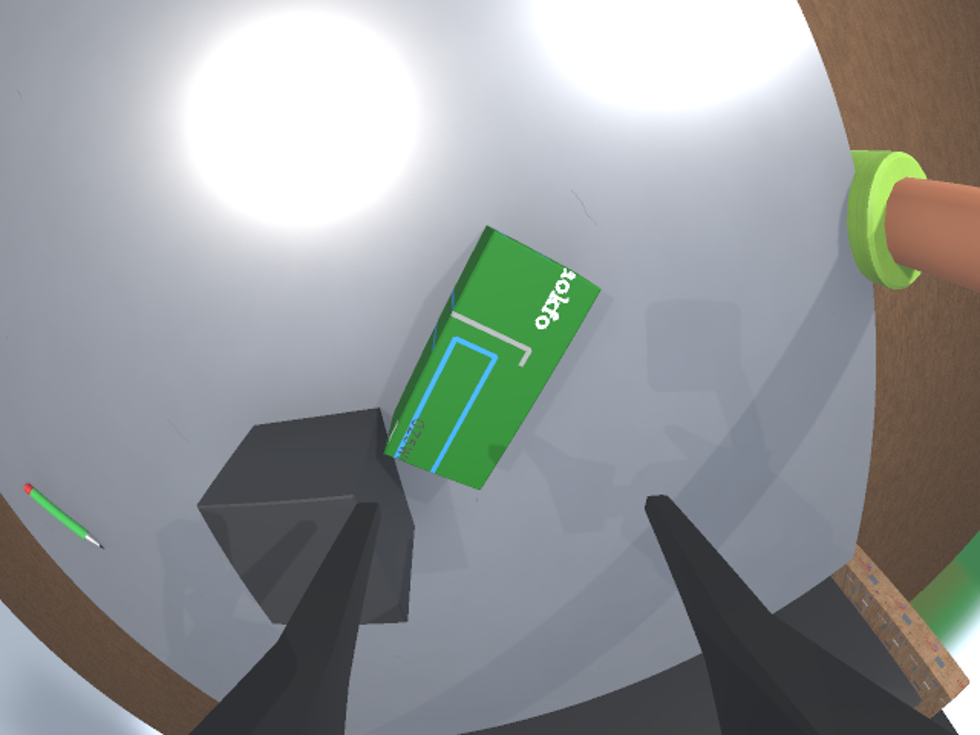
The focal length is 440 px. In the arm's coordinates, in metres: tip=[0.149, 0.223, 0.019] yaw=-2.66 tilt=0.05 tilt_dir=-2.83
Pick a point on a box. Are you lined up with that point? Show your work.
Box: at (487, 359)
Where the gripper would land: (489, 379)
Offset right in the image ≈ -0.001 m
Offset up in the image ≈ 0.009 m
Image right, in the arm's axes = (cos(yaw), sin(yaw)) = (cos(-2.66), sin(-2.66)) = (-0.886, -0.463)
Image up, in the arm's axes = (-sin(yaw), cos(yaw)) = (0.463, -0.886)
Move = offset right × image right + offset up × image up = -0.001 × (-0.886, -0.463) + 0.009 × (0.463, -0.886) = (0.005, -0.008) m
Goal = tip + move = (0.149, 0.223) + (0.005, -0.008) = (0.154, 0.215) m
Distance to move = √(0.005² + (-0.008)²) = 0.009 m
Lined up (within 0.02 m)? 0.009 < 0.02, so yes
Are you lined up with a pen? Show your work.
Pen: at (60, 515)
Where the gripper would land: (489, 379)
Offset right in the image ≈ -0.351 m
Offset up in the image ≈ -0.131 m
Image right, in the arm's axes = (cos(yaw), sin(yaw)) = (cos(-2.66), sin(-2.66)) = (-0.886, -0.463)
Image up, in the arm's axes = (-sin(yaw), cos(yaw)) = (0.463, -0.886)
Move = offset right × image right + offset up × image up = -0.351 × (-0.886, -0.463) + (-0.131) × (0.463, -0.886) = (0.250, 0.279) m
Goal = tip + move = (0.149, 0.223) + (0.250, 0.279) = (0.399, 0.502) m
Distance to move = √(0.250² + 0.279²) = 0.375 m
Lined up (within 0.02 m)? 0.375 ≥ 0.02, so no
